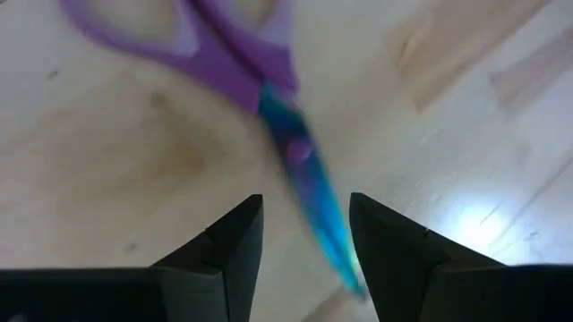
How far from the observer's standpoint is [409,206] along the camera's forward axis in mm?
155

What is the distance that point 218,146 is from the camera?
117 millimetres

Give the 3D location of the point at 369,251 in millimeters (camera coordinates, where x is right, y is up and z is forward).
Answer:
(26, -28, 91)

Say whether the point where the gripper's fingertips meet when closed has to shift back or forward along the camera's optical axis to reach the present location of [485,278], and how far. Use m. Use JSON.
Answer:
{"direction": "back", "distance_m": 0.062}

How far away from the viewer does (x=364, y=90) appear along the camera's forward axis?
134mm

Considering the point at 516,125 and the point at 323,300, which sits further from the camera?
the point at 516,125

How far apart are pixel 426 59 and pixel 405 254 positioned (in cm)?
11.0

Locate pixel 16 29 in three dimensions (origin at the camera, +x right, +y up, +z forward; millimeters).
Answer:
(-84, 41, 91)

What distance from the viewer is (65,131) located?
9.9 centimetres

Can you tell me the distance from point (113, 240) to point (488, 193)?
0.20 metres

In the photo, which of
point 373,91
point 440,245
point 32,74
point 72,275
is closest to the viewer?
point 72,275

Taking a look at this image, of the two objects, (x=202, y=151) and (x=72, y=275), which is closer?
(x=72, y=275)

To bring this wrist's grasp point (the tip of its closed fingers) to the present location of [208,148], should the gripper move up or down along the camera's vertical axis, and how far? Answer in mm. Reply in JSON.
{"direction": "up", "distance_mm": 24}

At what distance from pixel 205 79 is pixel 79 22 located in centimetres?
4.3

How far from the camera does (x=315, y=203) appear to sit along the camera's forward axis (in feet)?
0.44

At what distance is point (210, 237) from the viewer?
7.1 cm

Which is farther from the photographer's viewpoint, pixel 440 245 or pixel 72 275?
pixel 440 245

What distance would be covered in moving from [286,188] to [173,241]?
0.05 meters

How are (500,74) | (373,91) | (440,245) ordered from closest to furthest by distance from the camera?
(440,245), (373,91), (500,74)

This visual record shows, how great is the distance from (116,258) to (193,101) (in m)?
0.07

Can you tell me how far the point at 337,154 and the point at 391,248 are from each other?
64 millimetres

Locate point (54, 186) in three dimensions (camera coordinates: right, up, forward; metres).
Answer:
(-0.081, -0.009, 0.101)

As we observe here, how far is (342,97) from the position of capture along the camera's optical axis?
13.1 cm

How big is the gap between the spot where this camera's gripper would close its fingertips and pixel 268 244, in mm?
35

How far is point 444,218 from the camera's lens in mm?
165

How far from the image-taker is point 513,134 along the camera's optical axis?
6.77 inches

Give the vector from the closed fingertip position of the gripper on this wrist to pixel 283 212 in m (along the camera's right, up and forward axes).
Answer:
(-0.011, -0.004, 0.022)
